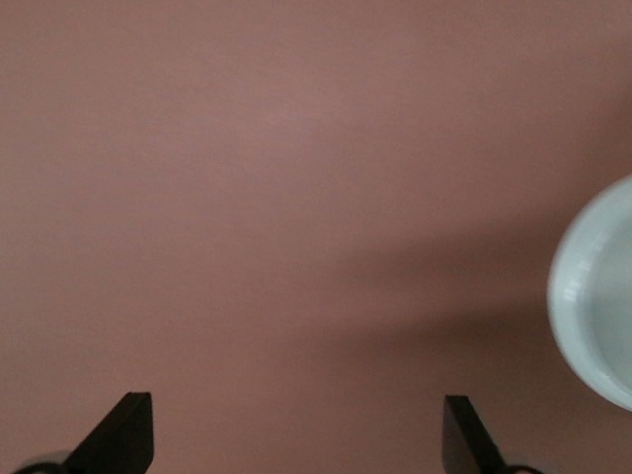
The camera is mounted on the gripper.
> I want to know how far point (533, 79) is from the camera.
32.6 cm
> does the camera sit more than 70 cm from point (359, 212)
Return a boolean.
false
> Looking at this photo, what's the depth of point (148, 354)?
39.0 cm
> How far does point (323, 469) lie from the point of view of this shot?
38.6 cm
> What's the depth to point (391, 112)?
34.1 cm
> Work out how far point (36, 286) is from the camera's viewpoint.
39.3 cm
